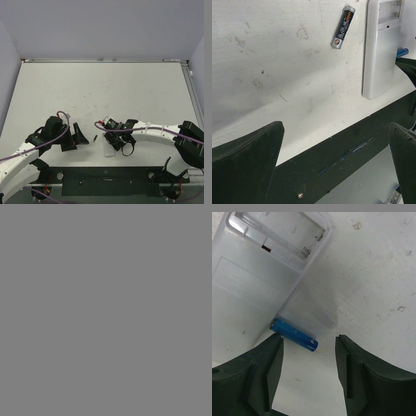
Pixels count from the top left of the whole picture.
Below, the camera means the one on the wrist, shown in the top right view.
How much farther forward along the gripper's axis is the dark battery located at (342, 27) than the fingertips?
Options: 203 millimeters | 95 millimeters
-> 95 millimeters
Which side of the fingers is the dark battery located at (342, 27) on, and how far over, in millimeters? A rough figure will do.
-> Right 5 millimeters
